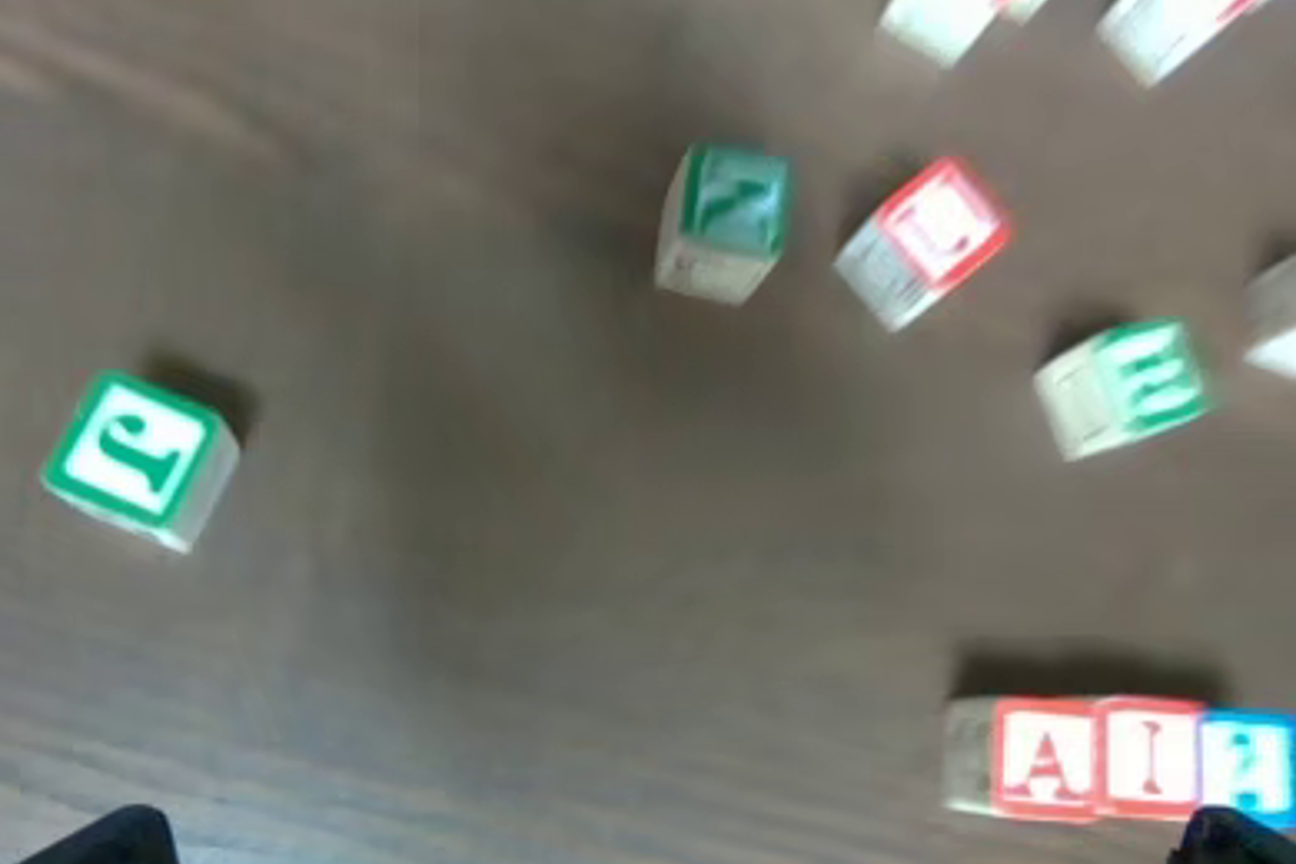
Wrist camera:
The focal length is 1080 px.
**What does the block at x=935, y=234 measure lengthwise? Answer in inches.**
~1.8 inches

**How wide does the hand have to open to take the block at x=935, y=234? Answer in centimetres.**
~3.0 centimetres

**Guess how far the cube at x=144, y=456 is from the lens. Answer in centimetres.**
~24.6 centimetres

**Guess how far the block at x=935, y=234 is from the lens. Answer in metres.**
~0.301 metres

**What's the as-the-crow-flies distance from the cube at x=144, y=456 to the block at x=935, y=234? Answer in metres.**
~0.212 metres

